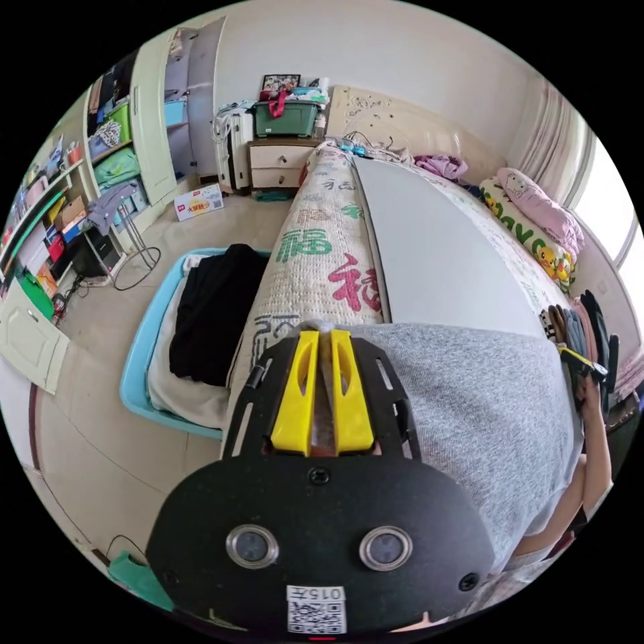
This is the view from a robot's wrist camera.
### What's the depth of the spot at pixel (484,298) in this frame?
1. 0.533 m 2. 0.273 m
2

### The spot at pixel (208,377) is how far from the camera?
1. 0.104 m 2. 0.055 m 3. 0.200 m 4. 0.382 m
4

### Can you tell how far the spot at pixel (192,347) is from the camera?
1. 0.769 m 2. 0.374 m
2

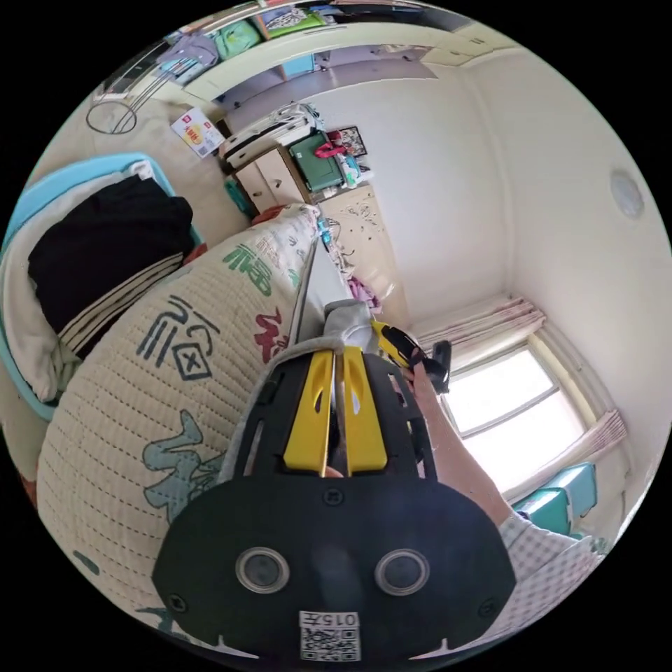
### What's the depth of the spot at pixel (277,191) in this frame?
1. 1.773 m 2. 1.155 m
2

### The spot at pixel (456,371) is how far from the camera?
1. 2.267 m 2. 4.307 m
1

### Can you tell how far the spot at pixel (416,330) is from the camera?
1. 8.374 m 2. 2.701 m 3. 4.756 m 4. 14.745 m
2

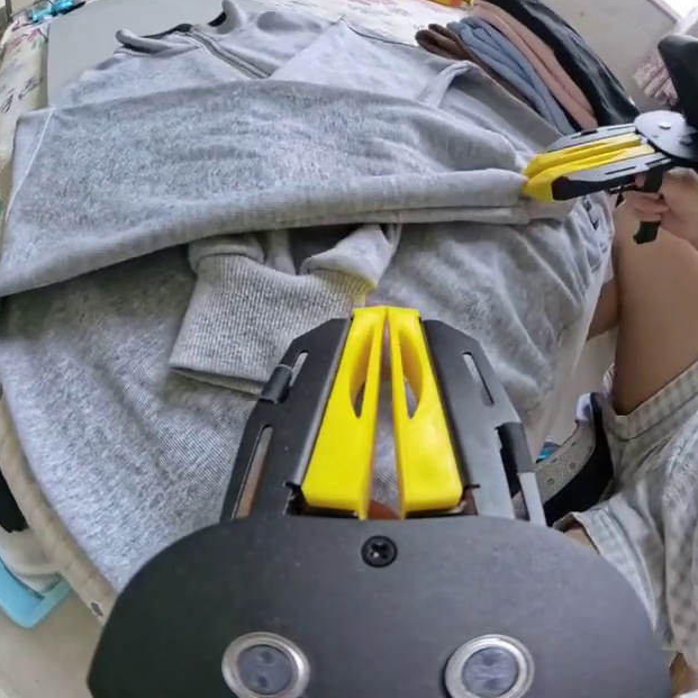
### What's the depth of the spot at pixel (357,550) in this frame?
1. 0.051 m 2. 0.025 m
1

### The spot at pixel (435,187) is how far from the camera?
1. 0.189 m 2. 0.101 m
1

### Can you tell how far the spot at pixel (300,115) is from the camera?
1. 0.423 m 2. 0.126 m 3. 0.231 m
3

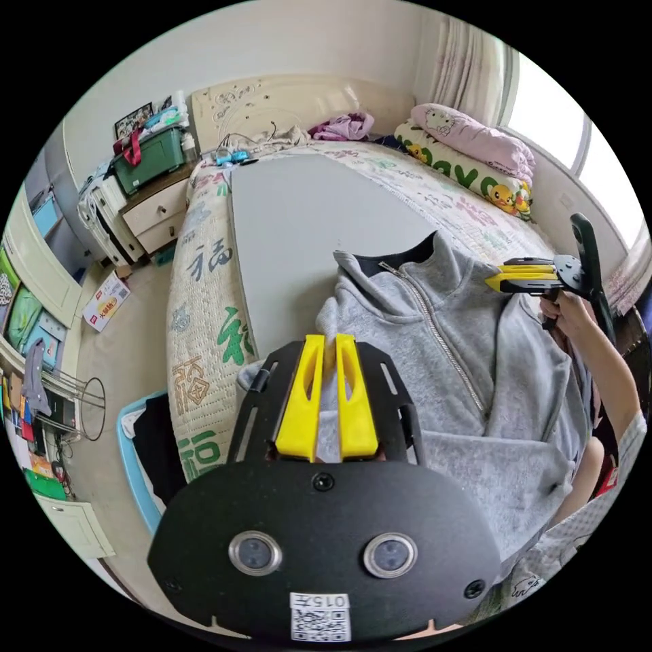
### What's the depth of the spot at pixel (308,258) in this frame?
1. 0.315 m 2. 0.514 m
1

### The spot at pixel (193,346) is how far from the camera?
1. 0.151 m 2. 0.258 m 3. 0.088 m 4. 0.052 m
2

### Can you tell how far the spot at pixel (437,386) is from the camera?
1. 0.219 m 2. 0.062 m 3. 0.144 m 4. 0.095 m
1

